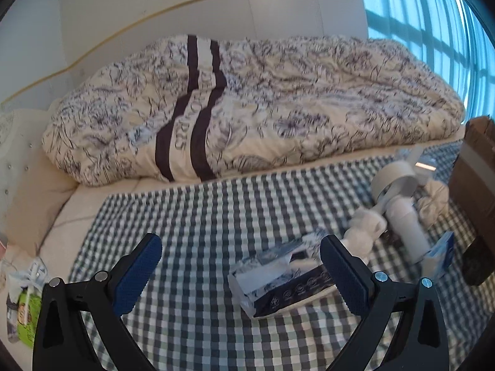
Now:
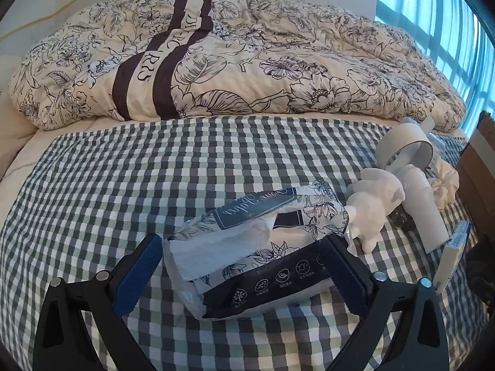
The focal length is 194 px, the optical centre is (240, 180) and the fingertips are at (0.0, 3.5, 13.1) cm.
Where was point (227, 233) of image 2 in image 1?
[264, 267]
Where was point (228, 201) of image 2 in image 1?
[263, 244]
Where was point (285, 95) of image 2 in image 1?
[297, 152]
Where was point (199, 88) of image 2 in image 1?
[229, 155]
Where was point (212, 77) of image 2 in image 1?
[238, 144]
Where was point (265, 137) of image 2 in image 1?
[285, 191]
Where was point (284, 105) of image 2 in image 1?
[297, 159]
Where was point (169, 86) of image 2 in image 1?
[204, 154]
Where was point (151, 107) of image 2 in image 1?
[191, 171]
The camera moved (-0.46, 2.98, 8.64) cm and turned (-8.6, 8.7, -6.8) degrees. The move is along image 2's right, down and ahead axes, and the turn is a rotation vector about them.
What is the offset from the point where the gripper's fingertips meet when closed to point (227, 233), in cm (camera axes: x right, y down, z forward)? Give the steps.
In image 1: (264, 267)
Lens distortion: small
Without the rotation = (264, 267) rotated by (8.6, -8.7, 6.8) degrees = (226, 234)
Shift in x = 226 - 227 = -1 px, too small to triangulate
Depth by eye: about 9.8 cm
Right of the camera = (x - centre x) * depth / focal length = (227 - 240) * 9.8 / 194 = -0.7 cm
Down from the camera = (y - centre y) * depth / focal length = (233 - 180) * 9.8 / 194 = 2.7 cm
From the fingertips = (right, down, depth) - fingertips = (-0.7, 2.7, 9.8) - (0.0, 3.5, 13.1) = (-0.7, -0.8, -3.3) cm
Between the fingers? maybe
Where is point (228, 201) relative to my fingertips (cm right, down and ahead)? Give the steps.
In image 1: (263, 244)
Lens distortion: too large to triangulate
Depth by eye: about 17.6 cm
Right of the camera = (x - centre x) * depth / focal length = (228 - 240) * 17.6 / 194 = -1.1 cm
Down from the camera = (y - centre y) * depth / focal length = (201 - 180) * 17.6 / 194 = 1.9 cm
From the fingertips = (right, down, depth) - fingertips = (-1.1, 1.9, 17.6) - (0.0, 3.5, 13.1) = (-1.1, -1.6, 4.5) cm
Between the fingers? no
